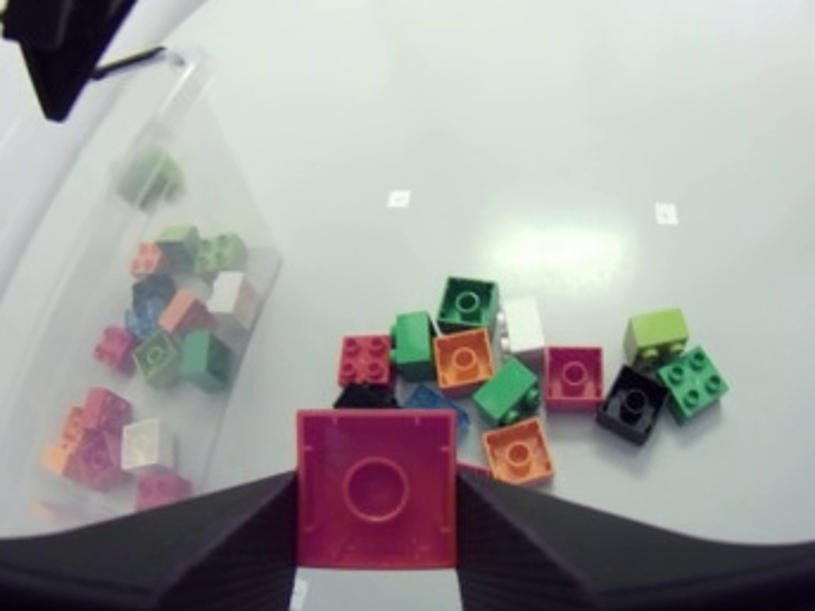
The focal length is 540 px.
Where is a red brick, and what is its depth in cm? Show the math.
Position in the image: (376, 457)
Opposite edges: (375, 410), (375, 569)
Apparent size = 569 − 410 = 159 px
Actual size ≈ 3.3 cm
Depth = focal length × actual size ÷ apparent size = 540 × 3.3 ÷ 159 = 11.2 cm
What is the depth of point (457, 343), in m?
0.309
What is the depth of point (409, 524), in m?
0.103
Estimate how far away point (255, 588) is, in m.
0.073
